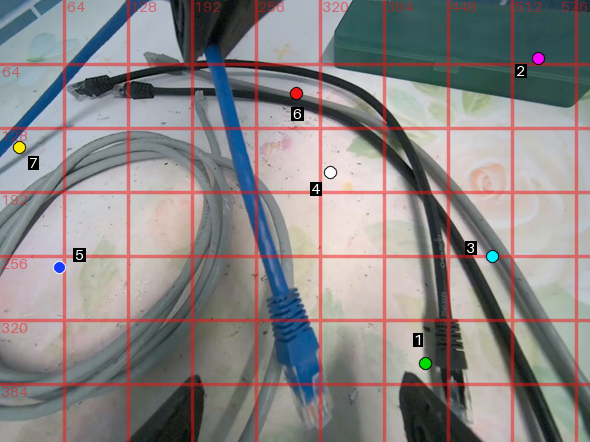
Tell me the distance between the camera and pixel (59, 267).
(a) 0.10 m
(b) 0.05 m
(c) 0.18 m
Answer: (c)
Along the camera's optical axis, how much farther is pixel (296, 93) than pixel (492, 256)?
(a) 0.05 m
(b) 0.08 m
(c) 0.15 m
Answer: (b)
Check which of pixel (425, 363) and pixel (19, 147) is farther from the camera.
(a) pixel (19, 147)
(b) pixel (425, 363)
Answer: (a)
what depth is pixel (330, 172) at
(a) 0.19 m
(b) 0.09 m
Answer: (a)
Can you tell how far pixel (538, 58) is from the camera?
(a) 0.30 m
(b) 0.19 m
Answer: (b)
